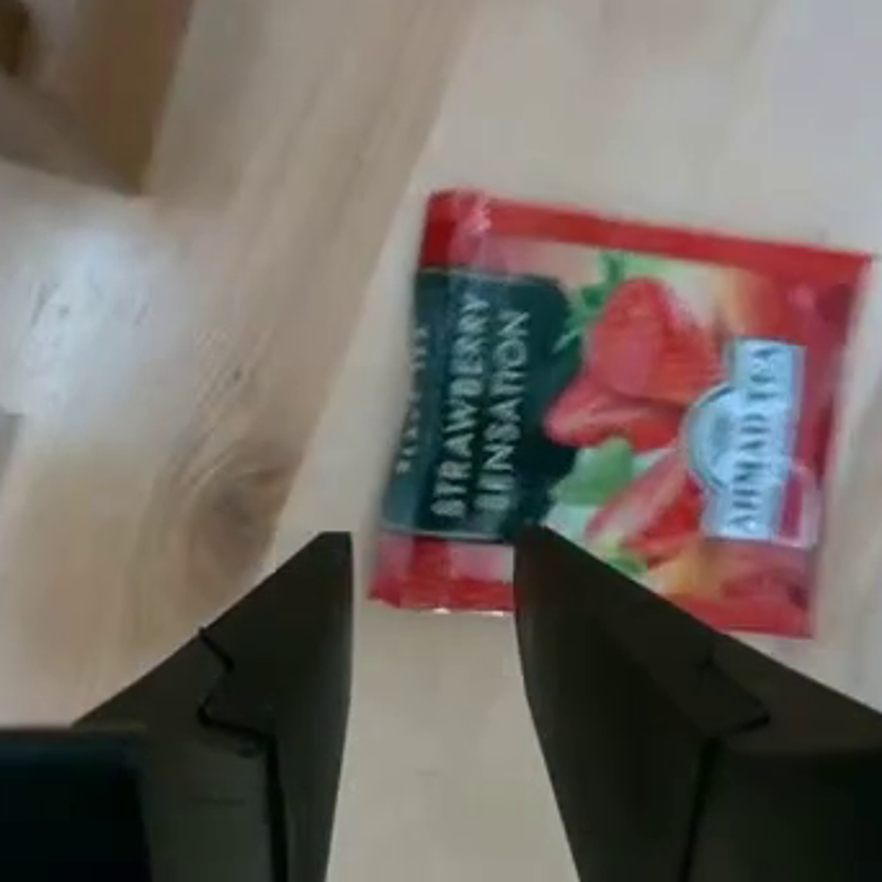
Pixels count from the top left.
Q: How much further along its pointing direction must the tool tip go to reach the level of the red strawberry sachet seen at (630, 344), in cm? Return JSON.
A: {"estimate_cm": 3.6}
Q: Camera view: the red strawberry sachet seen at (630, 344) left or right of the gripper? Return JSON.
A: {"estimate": "right"}
